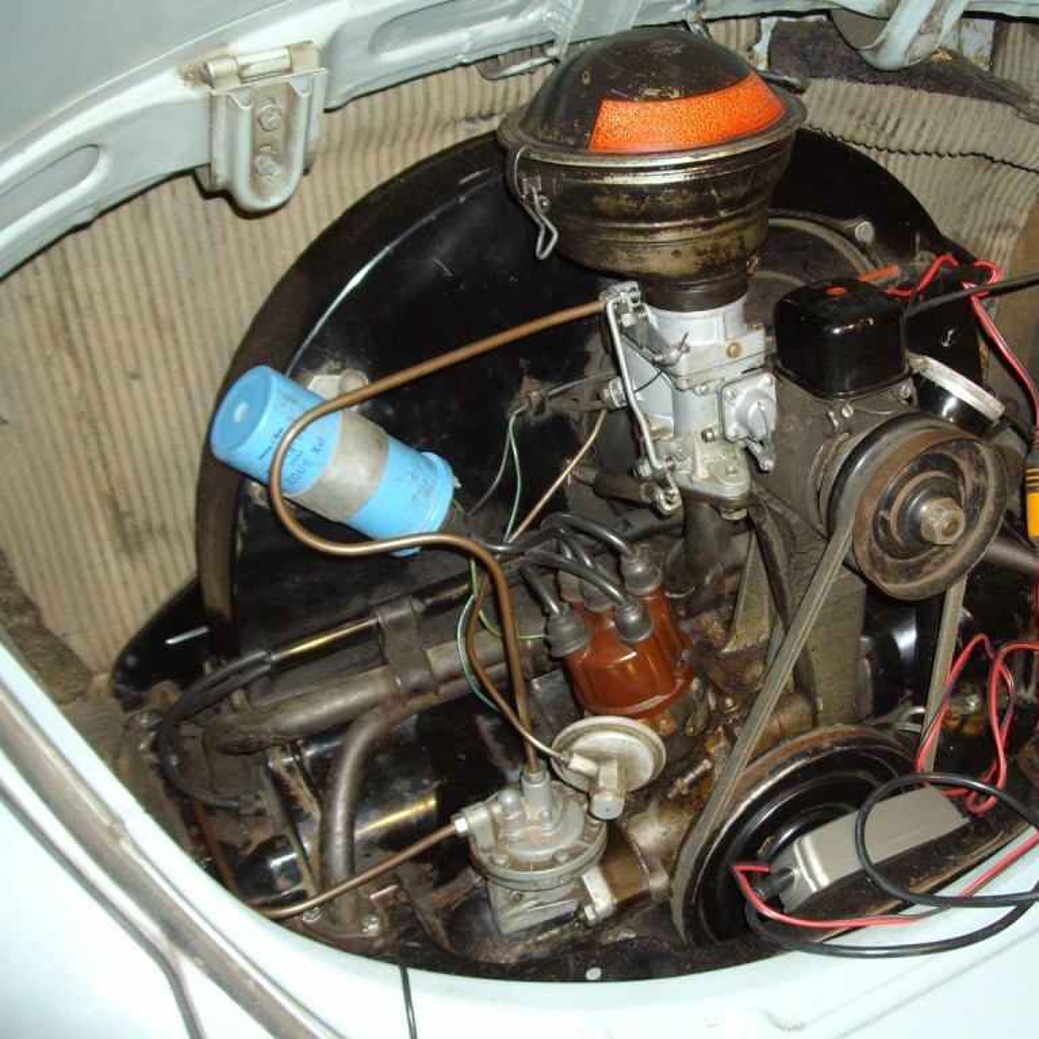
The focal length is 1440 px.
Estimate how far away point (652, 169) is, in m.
0.658
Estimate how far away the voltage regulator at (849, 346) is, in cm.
86.9
